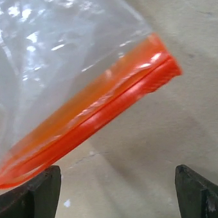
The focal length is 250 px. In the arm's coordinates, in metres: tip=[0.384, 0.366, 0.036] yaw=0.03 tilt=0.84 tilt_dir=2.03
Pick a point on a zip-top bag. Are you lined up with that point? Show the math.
Zip-top bag: at (32, 56)
Where the gripper would land if it went straight down: (130, 162)
Gap right in the image ~ -0.072 m
Gap up in the image ~ 0.072 m
Image right, in the arm's axes = (cos(yaw), sin(yaw)) = (cos(0.03), sin(0.03)) = (1.000, 0.030)
Image up, in the arm's axes = (-sin(yaw), cos(yaw)) = (-0.030, 1.000)
Move = gap right * image right + gap up * image up = -0.072 * (1.000, 0.030) + 0.072 * (-0.030, 1.000) = (-0.074, 0.070) m
Target = tip + move = (0.384, 0.366) + (-0.074, 0.070) = (0.310, 0.436) m
Length of the move = sqrt((-0.074)**2 + 0.070**2) = 0.102 m
Lined up (within 0.02 m)? 0.102 >= 0.02, so no
